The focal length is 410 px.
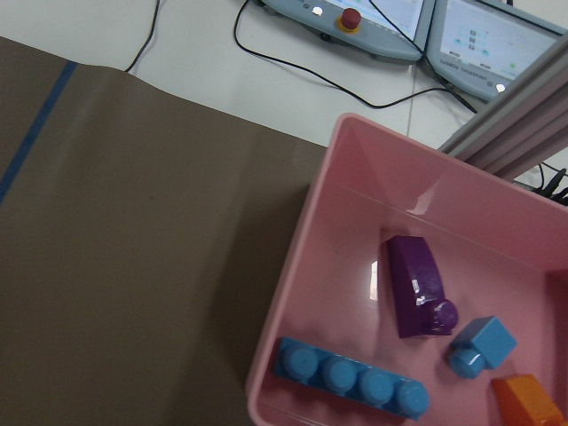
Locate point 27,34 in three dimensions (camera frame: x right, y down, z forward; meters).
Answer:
(-0.338, -0.239, 0.541)

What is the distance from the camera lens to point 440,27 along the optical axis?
0.674 metres

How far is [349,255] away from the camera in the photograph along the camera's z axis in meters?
0.402

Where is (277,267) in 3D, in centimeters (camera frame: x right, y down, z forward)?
(-0.7, 4.9, 38.4)

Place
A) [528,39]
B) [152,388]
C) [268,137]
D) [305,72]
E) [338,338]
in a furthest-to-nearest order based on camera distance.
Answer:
[528,39] → [305,72] → [268,137] → [338,338] → [152,388]

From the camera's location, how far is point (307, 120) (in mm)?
588

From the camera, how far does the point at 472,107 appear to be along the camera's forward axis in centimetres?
64.5

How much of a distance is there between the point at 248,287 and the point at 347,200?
0.136m

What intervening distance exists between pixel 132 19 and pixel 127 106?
252 mm

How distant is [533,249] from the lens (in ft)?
1.372

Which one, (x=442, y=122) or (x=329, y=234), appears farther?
(x=442, y=122)

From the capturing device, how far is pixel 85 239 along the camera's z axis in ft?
1.173

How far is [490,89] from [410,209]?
0.347 m

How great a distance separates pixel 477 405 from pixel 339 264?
7.07 inches

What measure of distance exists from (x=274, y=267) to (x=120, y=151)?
7.22 inches

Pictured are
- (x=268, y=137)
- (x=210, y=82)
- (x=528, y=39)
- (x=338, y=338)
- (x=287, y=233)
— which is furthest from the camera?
(x=528, y=39)

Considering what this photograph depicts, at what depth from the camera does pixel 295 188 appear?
418 millimetres

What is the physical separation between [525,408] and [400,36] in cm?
53.1

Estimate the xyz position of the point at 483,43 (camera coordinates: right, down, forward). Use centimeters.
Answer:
(33.0, -28.5, 68.3)

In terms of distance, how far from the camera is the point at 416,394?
34.0 cm

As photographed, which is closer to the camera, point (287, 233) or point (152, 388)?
point (152, 388)

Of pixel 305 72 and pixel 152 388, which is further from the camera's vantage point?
pixel 305 72

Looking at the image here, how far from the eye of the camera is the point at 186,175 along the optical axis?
15.70 inches
